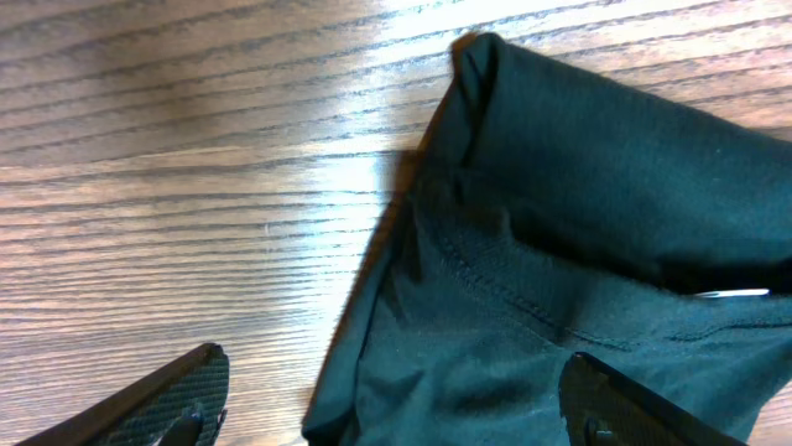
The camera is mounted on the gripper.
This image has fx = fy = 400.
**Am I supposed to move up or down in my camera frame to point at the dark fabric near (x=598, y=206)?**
up

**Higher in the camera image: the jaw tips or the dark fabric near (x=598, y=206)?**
the dark fabric near (x=598, y=206)

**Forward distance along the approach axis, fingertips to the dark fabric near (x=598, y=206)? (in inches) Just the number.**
2.0

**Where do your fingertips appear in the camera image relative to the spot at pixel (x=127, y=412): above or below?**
above

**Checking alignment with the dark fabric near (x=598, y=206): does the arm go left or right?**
right

